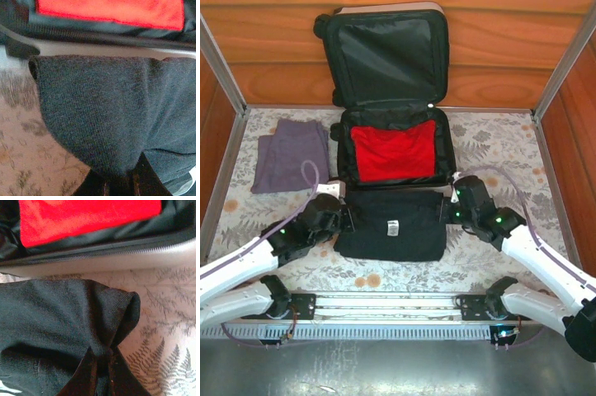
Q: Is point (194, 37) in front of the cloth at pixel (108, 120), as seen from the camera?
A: no
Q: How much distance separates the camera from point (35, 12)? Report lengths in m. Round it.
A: 0.22 m
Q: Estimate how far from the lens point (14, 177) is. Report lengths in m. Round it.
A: 0.21 m
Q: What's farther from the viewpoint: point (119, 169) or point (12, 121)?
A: point (12, 121)
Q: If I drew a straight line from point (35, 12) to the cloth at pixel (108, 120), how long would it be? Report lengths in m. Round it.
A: 0.19 m
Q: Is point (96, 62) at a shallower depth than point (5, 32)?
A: yes
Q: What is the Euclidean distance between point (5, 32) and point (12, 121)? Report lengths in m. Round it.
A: 0.10 m
